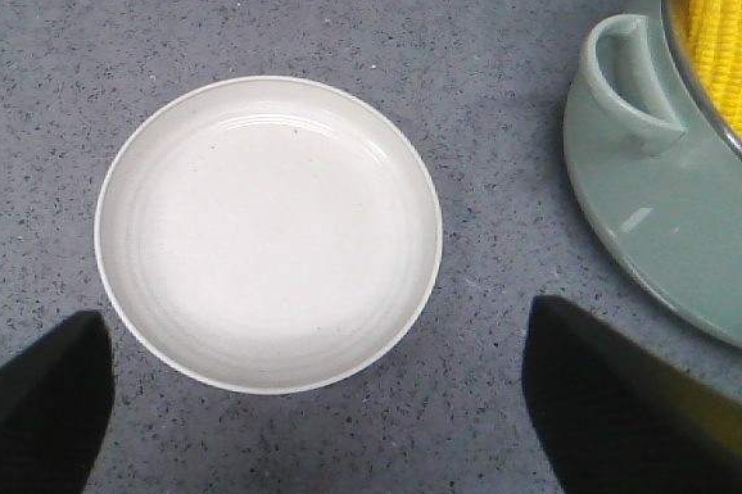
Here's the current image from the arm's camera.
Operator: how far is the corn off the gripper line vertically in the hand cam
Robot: up 1.1 inches
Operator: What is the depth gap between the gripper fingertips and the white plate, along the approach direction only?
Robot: approximately 9.4 inches
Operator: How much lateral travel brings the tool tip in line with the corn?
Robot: right 7.8 inches
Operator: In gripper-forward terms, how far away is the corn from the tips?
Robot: approximately 8.6 inches
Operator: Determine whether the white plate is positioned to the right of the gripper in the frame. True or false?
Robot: false
